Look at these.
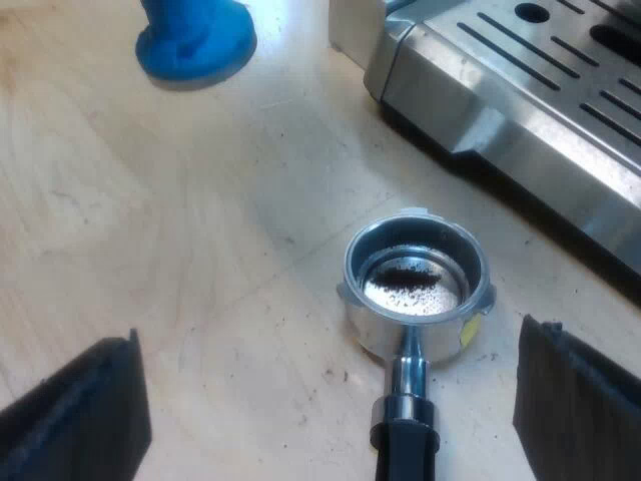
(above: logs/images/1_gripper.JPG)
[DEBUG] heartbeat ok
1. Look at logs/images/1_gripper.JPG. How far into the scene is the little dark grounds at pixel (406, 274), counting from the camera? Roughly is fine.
266 mm
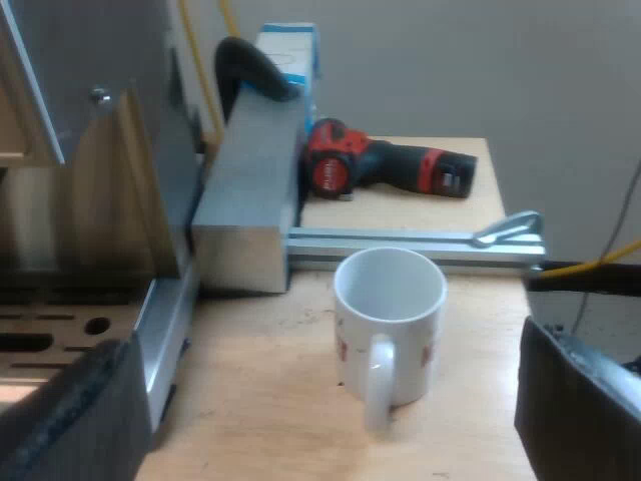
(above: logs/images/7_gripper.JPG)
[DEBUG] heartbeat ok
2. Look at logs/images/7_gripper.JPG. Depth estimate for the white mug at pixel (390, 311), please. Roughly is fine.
500 mm
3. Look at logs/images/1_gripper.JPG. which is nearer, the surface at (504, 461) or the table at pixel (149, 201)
the surface at (504, 461)
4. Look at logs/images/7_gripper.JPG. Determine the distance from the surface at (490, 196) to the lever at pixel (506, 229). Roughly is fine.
117 mm
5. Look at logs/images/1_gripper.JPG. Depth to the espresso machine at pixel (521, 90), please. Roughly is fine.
289 mm
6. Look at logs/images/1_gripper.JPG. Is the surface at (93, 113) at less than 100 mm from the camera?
no
